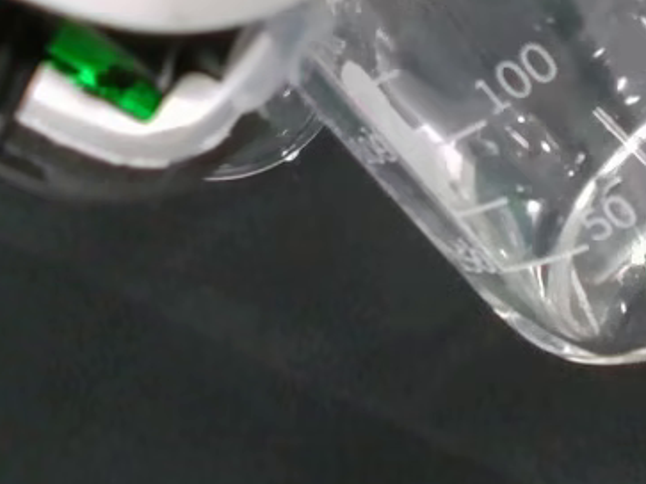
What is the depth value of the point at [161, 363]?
roughly 25.0 cm
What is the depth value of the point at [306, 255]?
roughly 25.8 cm
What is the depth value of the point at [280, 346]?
roughly 25.0 cm
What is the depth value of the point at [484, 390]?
roughly 24.6 cm
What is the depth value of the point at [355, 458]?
roughly 24.1 cm
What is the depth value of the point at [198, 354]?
roughly 25.0 cm
